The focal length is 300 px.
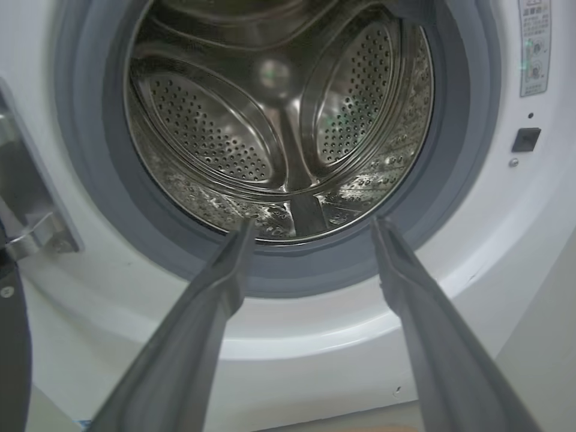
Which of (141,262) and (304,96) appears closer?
(141,262)

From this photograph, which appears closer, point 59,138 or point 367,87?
point 59,138

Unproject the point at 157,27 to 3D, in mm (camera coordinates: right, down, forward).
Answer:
(-215, -311, 496)

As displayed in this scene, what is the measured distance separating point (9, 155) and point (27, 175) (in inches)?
0.70

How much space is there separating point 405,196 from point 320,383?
28.0cm

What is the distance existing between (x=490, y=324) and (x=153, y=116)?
66.4 centimetres

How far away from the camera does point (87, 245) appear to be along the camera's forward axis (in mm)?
273

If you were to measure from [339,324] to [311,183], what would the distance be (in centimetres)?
39.6

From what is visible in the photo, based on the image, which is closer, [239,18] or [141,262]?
[141,262]

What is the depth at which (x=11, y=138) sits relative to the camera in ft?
0.695

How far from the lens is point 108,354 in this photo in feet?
1.070

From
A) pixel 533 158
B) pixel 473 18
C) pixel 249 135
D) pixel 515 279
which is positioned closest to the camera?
pixel 473 18

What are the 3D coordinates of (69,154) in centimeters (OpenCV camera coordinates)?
(-15.7, -4.5, 22.6)

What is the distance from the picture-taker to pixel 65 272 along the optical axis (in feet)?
0.931

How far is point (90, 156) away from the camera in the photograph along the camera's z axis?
22.8cm

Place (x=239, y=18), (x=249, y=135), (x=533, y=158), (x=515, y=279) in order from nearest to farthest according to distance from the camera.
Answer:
1. (x=533, y=158)
2. (x=515, y=279)
3. (x=239, y=18)
4. (x=249, y=135)

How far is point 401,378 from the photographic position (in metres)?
0.433

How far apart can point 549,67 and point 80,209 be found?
1.306 feet

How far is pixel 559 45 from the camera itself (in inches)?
7.94

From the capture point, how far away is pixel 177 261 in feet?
0.955

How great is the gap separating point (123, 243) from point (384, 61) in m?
0.560

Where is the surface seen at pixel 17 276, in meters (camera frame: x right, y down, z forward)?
(-0.189, 0.043, 0.222)

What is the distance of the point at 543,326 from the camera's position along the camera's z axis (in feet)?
1.965
